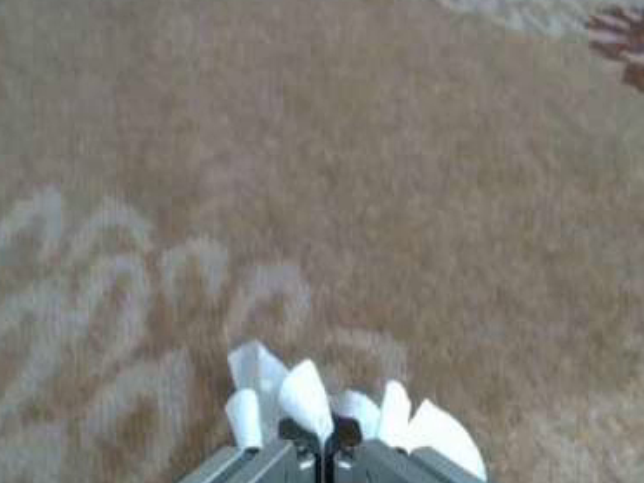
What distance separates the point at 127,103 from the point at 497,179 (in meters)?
0.24

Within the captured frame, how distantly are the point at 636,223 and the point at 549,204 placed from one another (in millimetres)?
53

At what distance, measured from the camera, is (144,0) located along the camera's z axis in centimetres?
45.1

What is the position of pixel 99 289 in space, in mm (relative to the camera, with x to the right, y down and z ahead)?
(-103, 16, 253)

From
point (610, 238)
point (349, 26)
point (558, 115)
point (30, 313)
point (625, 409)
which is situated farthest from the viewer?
point (349, 26)

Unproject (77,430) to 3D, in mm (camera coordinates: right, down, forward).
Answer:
(-93, 54, 208)

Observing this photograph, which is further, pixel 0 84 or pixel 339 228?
pixel 0 84

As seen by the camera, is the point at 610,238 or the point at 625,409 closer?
the point at 625,409

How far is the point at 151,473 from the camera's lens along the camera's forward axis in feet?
0.67

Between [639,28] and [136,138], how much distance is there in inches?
19.77

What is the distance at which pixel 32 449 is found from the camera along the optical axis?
0.655ft

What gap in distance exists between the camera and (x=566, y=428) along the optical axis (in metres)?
0.25

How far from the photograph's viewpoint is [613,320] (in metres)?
0.30

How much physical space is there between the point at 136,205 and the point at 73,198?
3.3 centimetres

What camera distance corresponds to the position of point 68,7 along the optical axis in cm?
42.3

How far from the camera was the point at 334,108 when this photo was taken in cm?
38.6

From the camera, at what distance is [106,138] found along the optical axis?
1.068ft

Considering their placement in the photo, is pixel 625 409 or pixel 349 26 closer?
pixel 625 409

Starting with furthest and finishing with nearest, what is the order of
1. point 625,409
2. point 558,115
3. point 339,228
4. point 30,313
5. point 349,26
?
1. point 349,26
2. point 558,115
3. point 339,228
4. point 625,409
5. point 30,313

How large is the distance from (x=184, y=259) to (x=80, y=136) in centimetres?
10.4

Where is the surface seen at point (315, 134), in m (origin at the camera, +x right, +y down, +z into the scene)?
(-0.005, -0.052, 0.364)

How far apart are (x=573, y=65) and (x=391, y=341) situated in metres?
0.33

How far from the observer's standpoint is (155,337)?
242 millimetres
